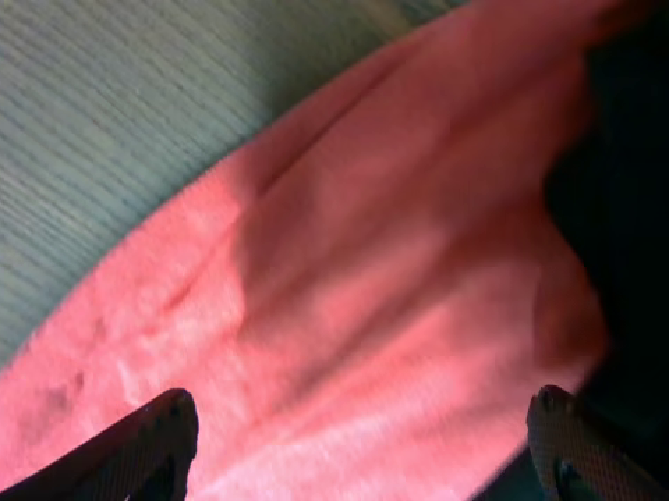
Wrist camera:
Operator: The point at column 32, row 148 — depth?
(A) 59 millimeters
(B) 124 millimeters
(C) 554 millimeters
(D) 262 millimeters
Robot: (B) 124 millimeters
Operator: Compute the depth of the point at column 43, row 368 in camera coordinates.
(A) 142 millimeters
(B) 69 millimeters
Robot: (A) 142 millimeters
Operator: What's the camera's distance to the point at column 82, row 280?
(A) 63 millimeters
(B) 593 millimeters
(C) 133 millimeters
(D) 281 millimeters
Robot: (C) 133 millimeters
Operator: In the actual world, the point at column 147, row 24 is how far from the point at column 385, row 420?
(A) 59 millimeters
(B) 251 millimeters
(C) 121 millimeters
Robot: (C) 121 millimeters
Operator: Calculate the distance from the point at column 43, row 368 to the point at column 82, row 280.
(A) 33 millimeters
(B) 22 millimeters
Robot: (A) 33 millimeters
